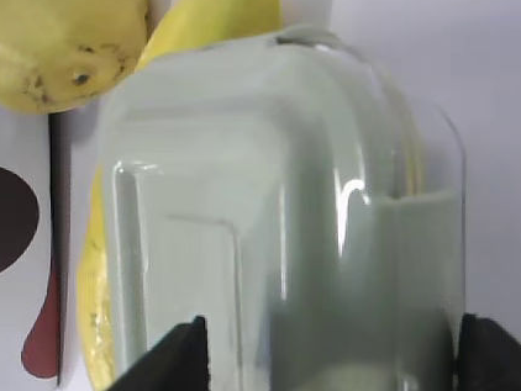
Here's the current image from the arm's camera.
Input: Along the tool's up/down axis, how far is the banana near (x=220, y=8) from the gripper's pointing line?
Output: 6 cm up.
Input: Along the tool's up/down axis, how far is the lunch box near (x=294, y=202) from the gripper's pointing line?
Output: 4 cm up.
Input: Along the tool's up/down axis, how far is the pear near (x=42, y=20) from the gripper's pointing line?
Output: 5 cm up.
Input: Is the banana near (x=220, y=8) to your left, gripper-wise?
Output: Yes.
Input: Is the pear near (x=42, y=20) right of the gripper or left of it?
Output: Easy: left.
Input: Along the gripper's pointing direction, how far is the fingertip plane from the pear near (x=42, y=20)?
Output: Roughly 12 cm.
